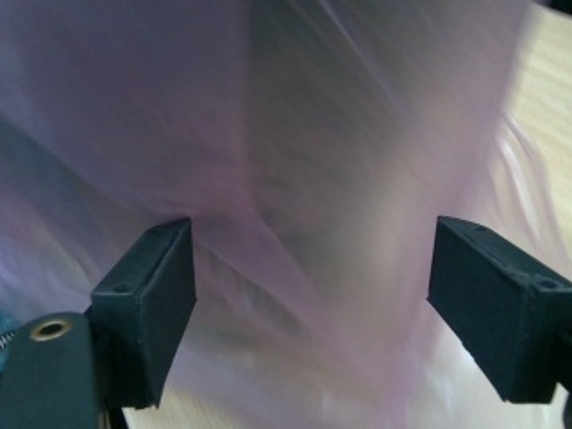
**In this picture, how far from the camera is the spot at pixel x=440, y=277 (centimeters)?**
10cm

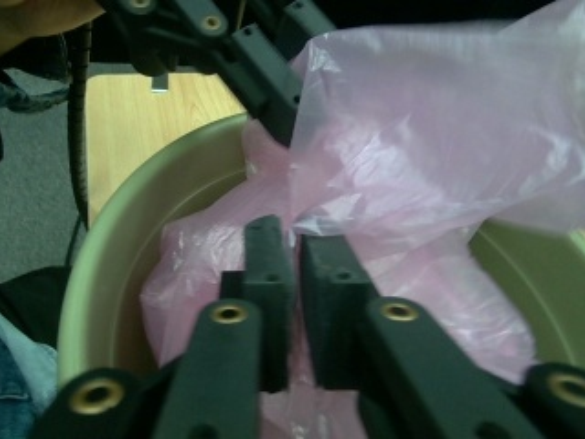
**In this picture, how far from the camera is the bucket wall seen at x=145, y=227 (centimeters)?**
16cm

